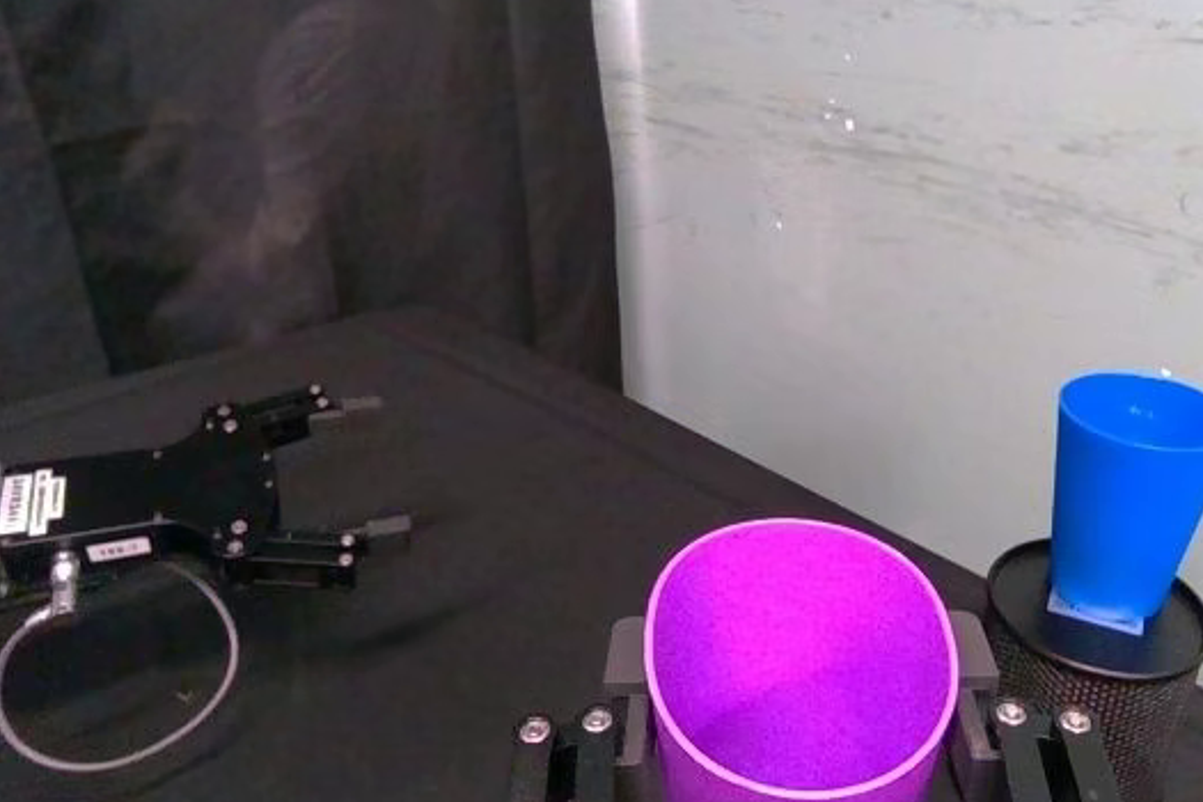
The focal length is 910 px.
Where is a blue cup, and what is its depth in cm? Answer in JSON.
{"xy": [1114, 541], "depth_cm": 32.9}
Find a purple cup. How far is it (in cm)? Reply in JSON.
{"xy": [800, 645], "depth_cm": 17.2}
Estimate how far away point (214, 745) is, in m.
0.400
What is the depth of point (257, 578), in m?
0.375
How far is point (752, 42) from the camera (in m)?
0.890
